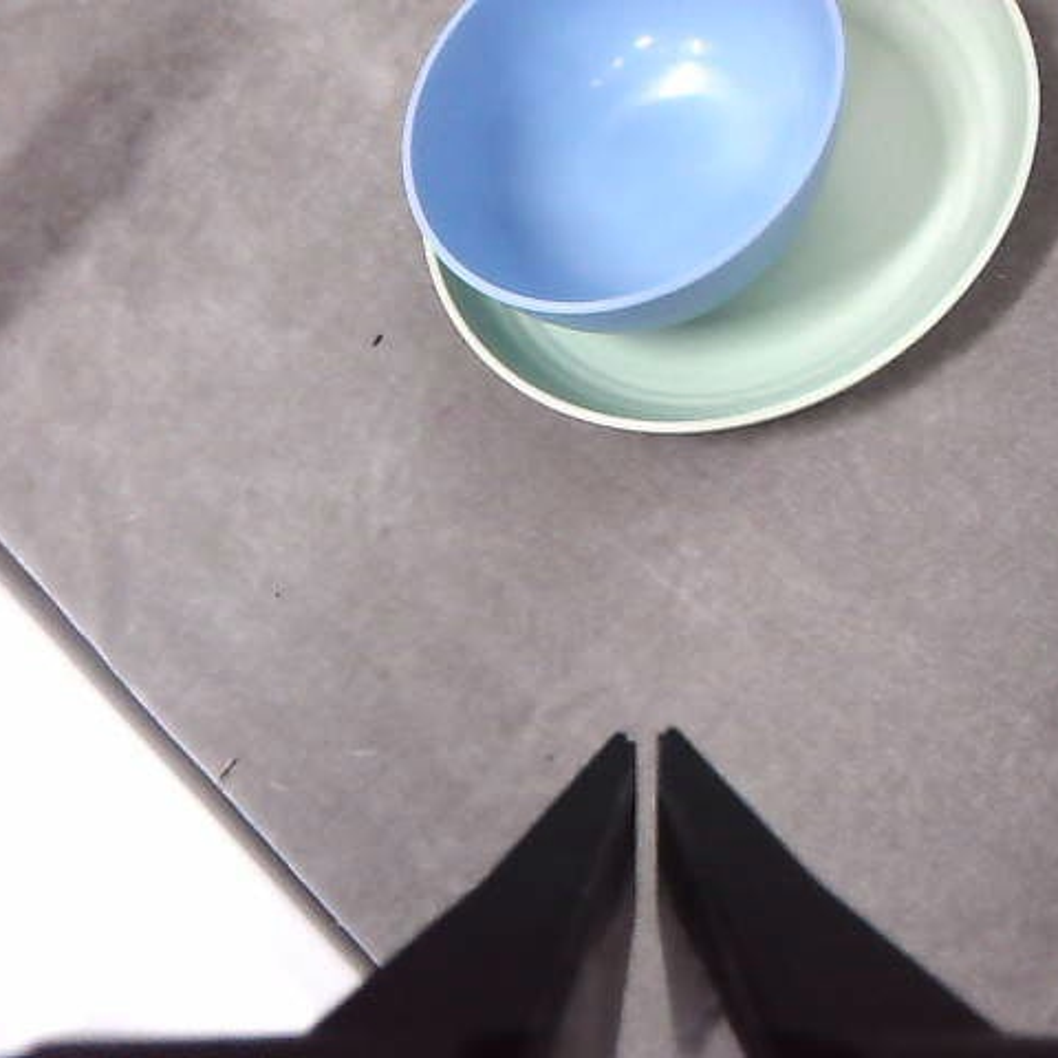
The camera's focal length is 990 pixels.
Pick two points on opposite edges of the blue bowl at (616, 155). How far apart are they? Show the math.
Actual span ~ 12.9 cm
Edge pixels: (404, 165), (823, 165)
Span in pixels = 823 - 404 = 419 px
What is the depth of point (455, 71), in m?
0.325
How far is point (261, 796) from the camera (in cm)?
33.1
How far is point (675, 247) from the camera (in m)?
0.335
